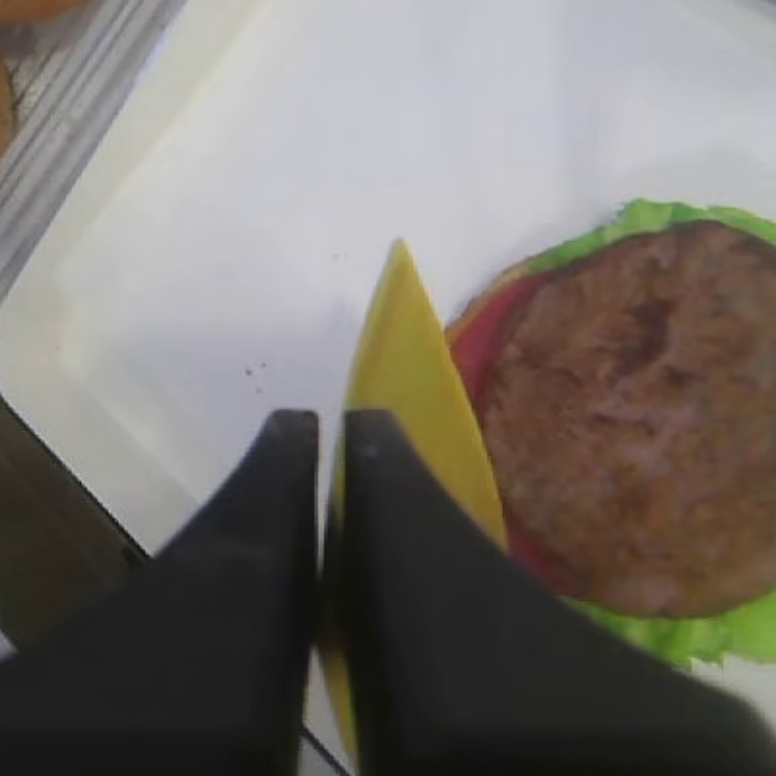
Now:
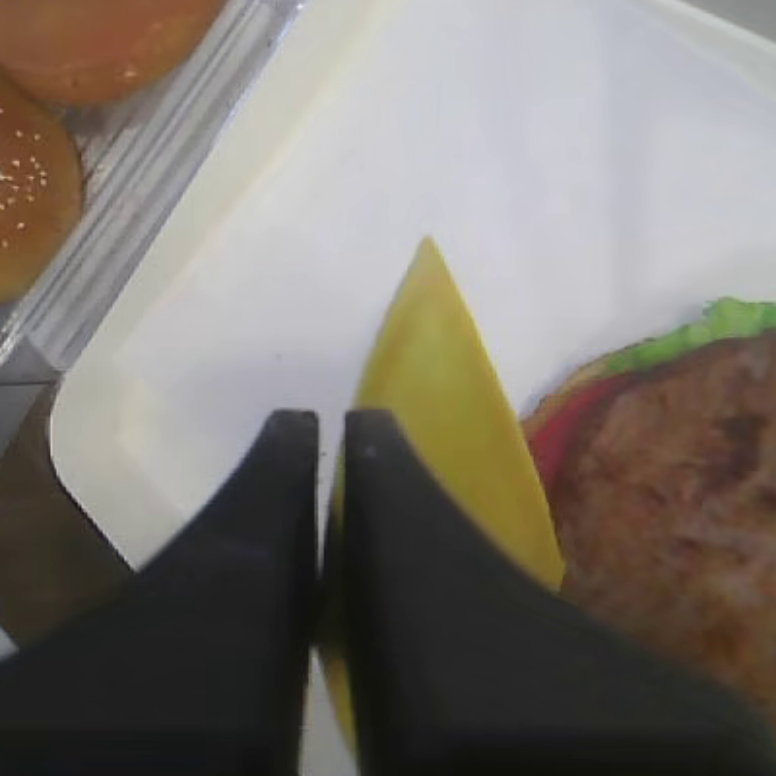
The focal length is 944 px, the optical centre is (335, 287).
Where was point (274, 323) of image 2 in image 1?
[212, 240]
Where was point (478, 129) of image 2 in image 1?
[409, 47]
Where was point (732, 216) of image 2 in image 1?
[646, 126]
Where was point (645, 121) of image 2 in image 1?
[567, 37]
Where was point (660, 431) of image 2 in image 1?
[578, 320]
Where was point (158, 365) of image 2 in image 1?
[96, 285]
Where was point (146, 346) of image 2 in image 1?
[84, 266]
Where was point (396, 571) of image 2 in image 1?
on the gripper
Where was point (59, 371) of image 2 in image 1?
out of view
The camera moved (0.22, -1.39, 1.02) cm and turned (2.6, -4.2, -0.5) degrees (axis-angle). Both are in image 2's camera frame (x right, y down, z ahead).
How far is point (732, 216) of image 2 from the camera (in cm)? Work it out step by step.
Same point in image 1: (646, 126)
Lens distortion: small
Without the rotation = (646, 126) rotated by (-2.6, 4.2, 0.5) degrees = (724, 169)
Shift in y = 169 - 216 = -47 px
Pixels from centre = 169 - 287 = -118 px
Depth = (focal length * move down - pixels from centre * move ahead) / shift = (944 * (-1.39) - (-118) * 1.02) / (-47) = (-1312.16 - (-120.36)) / (-47) = -1191.8 / (-47) = 25.4 cm
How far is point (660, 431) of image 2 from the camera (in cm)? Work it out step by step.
Same point in image 1: (578, 320)
Lens distortion: small
Without the rotation = (578, 320) rotated by (-2.6, 4.2, 0.5) degrees = (654, 367)
Shift in y = 367 - 431 = -64 px
Pixels from centre = 367 - 287 = 80 px
Depth = (focal length * move down - pixels from centre * move ahead) / shift = (944 * (-1.39) - 80 * 1.02) / (-64) = (-1312.16 - 81.6) / (-64) = -1393.76 / (-64) = 21.8 cm
